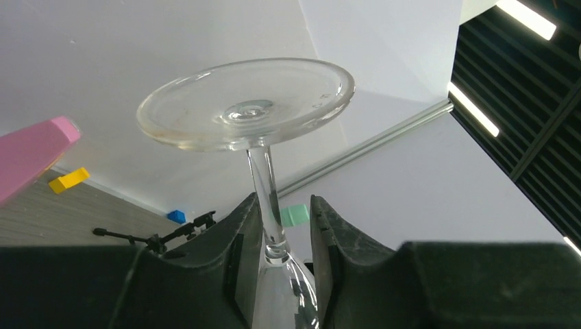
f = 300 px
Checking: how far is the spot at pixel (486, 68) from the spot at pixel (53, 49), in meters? Straight line: 3.012 m.
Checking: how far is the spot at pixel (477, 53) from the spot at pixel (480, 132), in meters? Straight line: 0.790 m.
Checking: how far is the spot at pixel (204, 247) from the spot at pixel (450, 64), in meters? Straight line: 0.964 m.
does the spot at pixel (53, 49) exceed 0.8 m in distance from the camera No
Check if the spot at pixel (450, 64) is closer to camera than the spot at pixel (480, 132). Yes
